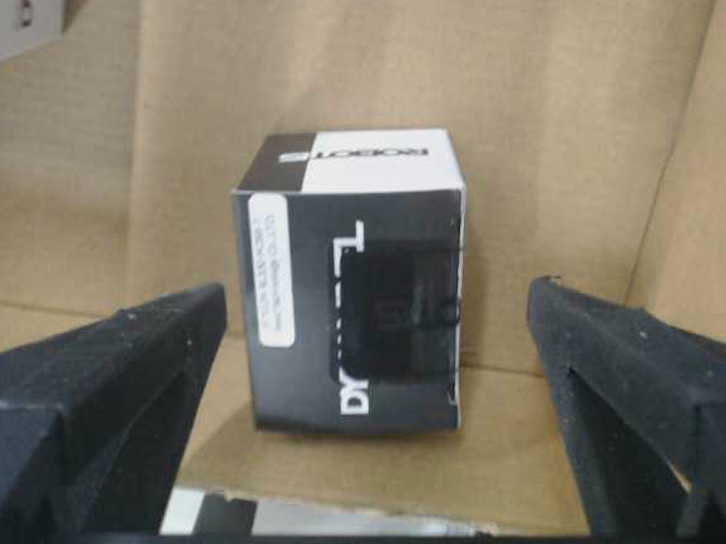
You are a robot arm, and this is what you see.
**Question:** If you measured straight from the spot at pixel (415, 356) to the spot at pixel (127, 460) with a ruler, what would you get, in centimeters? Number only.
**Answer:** 7.1

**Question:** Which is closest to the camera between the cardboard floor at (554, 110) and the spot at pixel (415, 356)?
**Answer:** spot at pixel (415, 356)

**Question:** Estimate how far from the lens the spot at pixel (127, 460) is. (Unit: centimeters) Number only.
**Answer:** 12.3

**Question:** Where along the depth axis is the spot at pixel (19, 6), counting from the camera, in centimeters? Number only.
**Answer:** 17.3

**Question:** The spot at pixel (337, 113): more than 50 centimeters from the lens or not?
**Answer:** No.

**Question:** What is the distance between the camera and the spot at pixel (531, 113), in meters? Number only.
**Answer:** 0.208

